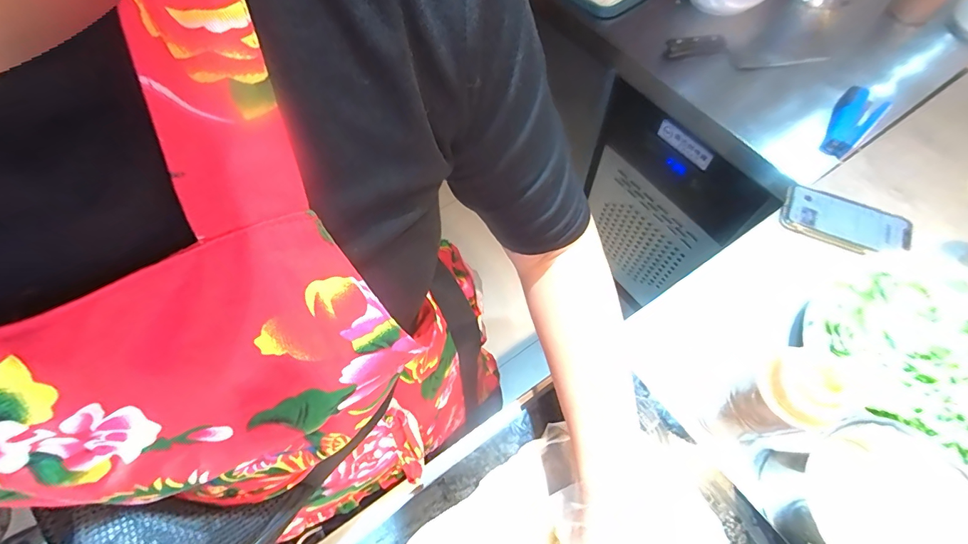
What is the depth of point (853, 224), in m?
0.563
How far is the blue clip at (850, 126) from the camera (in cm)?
63.6
